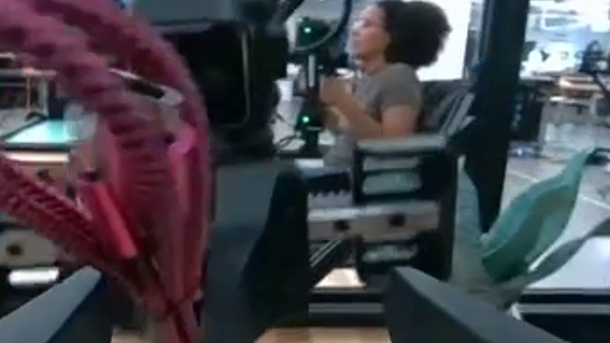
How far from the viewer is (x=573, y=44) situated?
4706mm

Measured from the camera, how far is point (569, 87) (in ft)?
16.07

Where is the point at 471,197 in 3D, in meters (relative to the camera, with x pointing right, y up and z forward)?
(0.133, -0.022, 0.504)

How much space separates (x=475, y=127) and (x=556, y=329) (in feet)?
0.87

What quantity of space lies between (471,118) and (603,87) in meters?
4.72

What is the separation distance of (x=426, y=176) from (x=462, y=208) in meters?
0.28

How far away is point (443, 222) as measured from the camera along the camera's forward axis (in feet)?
0.72

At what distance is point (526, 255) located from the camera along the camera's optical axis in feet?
1.48

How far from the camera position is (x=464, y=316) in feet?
0.29

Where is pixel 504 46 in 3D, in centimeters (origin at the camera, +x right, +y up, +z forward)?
(19.4, 12.4, 62.2)

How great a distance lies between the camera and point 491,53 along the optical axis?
622 millimetres

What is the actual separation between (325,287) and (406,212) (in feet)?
1.69

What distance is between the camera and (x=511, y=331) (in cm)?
8.3

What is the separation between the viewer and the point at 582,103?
490.7 centimetres

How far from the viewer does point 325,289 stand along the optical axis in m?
0.71

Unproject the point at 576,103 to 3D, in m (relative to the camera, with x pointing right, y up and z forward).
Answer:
(2.063, 0.516, 4.910)
